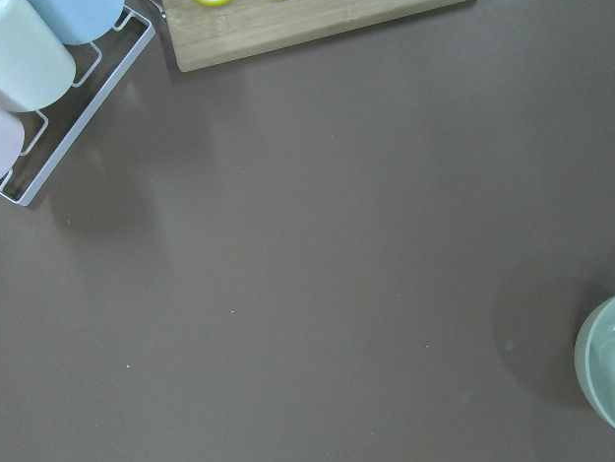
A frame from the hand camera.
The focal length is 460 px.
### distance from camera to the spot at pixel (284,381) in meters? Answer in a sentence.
I'd say 0.427 m.

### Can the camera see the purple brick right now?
no

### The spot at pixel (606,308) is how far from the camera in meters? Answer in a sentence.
The depth is 0.390 m.

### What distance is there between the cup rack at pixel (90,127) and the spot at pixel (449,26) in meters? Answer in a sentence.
I'd say 0.389 m.

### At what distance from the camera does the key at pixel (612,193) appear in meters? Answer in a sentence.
I can't spot any key.

